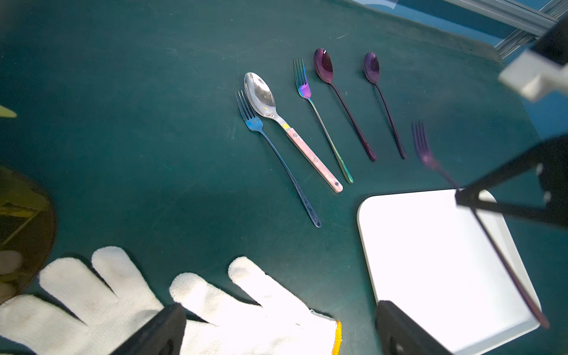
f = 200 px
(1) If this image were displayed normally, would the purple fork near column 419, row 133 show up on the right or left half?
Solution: right
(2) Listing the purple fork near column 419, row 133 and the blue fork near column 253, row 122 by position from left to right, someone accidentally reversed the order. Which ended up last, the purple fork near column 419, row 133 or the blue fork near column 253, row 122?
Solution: the blue fork
